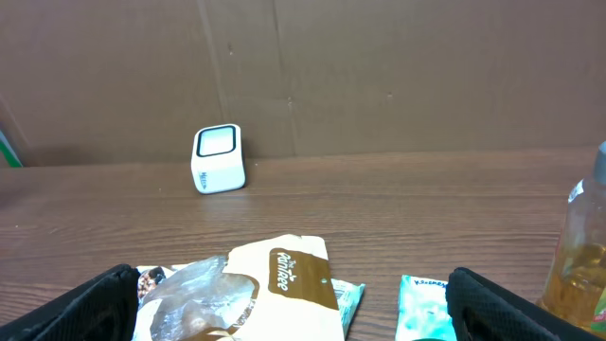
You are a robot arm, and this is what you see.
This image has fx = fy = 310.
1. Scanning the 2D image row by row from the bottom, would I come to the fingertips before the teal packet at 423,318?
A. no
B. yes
A.
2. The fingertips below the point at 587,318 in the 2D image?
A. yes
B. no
B.
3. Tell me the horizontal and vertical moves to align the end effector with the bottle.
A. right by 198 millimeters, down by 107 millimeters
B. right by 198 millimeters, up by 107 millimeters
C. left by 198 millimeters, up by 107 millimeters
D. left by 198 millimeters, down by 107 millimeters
A.
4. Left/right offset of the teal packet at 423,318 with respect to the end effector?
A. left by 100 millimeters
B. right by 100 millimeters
B.
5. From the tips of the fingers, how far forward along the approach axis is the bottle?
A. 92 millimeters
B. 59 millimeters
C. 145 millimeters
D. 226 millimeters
A.
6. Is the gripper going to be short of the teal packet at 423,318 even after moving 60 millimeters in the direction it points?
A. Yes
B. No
A.
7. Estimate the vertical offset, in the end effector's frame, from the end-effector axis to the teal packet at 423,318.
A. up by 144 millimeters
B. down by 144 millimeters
B.
